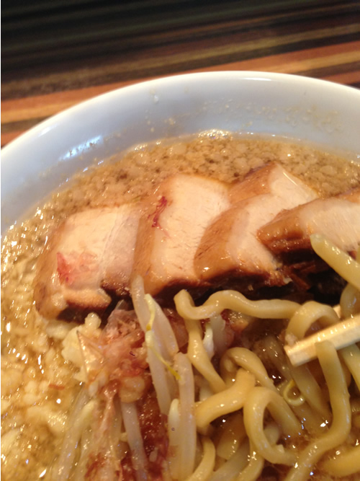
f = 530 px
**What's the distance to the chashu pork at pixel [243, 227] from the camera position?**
~208 millimetres

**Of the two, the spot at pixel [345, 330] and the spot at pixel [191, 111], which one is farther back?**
The spot at pixel [191, 111]

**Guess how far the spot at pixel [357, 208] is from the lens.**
~217 millimetres

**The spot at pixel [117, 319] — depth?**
~194 millimetres

